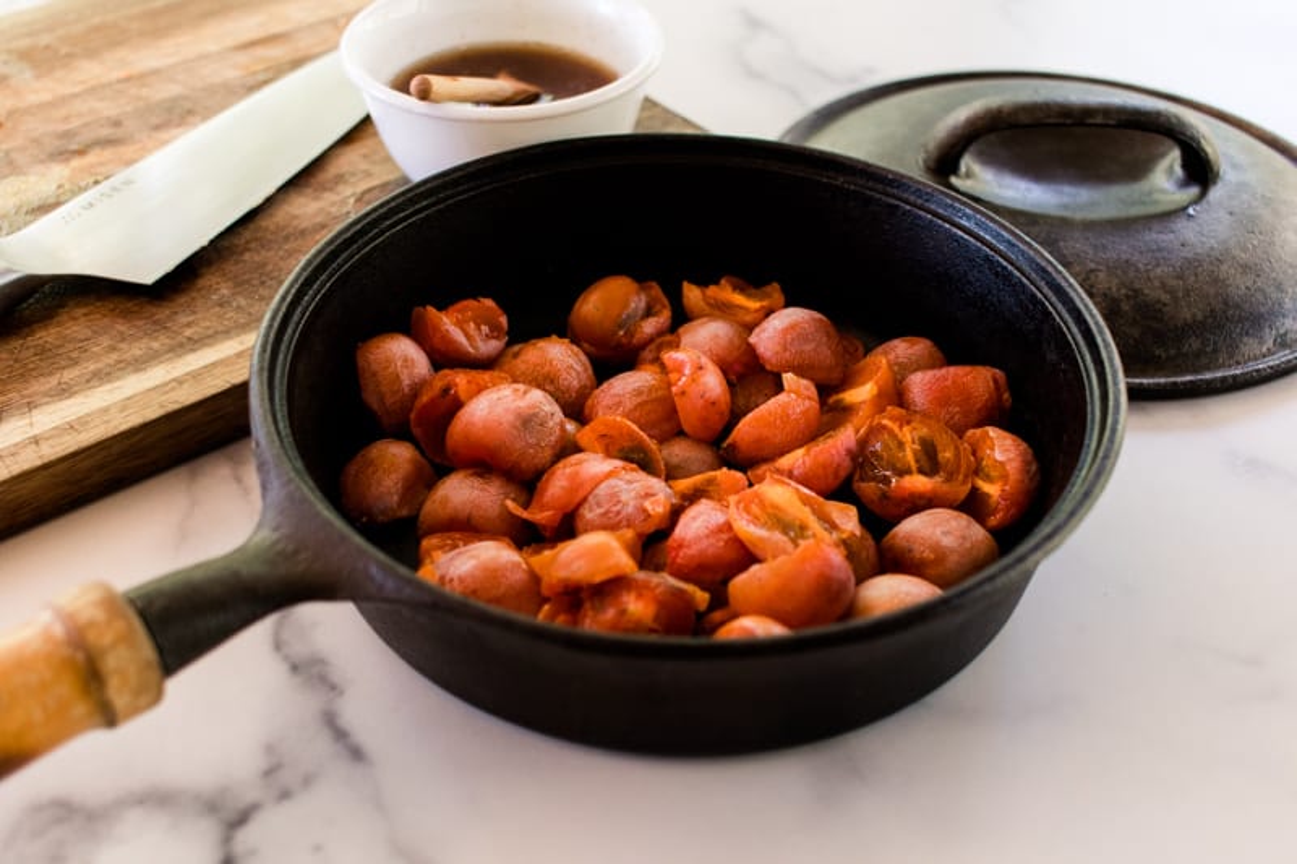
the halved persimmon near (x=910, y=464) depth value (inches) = 21.6
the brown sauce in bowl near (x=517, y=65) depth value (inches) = 26.5
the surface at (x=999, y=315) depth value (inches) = 22.7
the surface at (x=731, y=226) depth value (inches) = 24.4
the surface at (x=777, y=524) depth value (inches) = 20.4
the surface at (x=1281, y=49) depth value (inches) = 33.8
